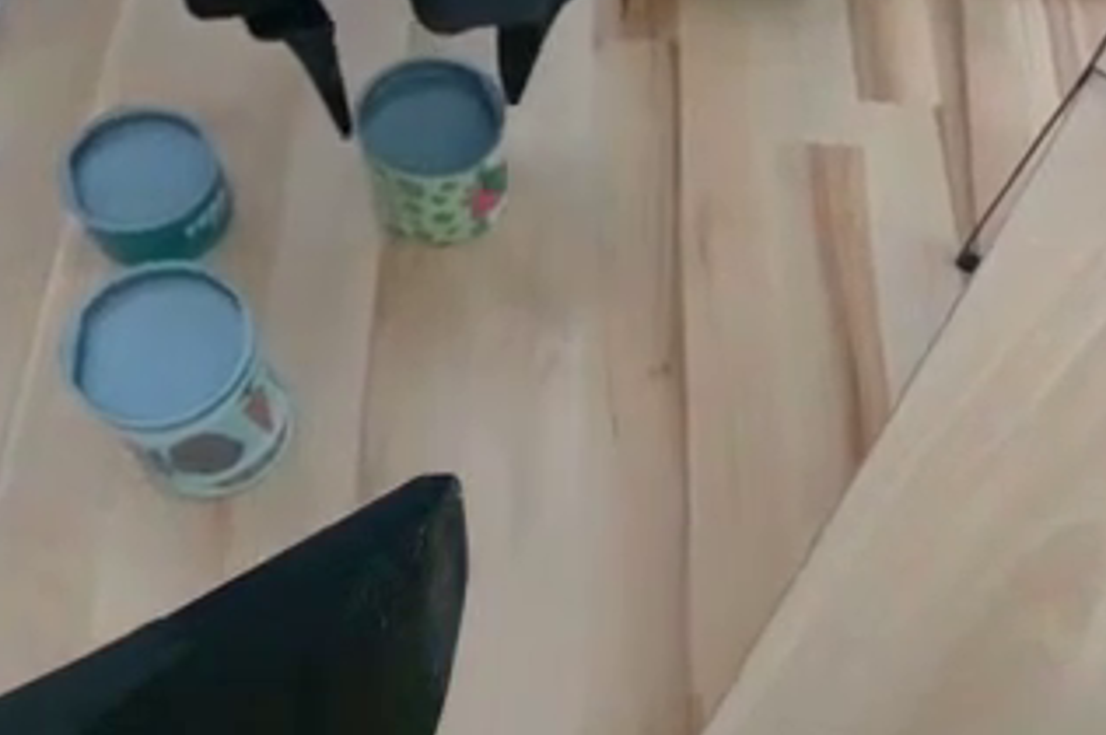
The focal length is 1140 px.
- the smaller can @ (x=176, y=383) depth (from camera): 40 cm.
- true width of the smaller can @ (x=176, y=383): 6 cm.
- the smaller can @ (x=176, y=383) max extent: 9 cm.
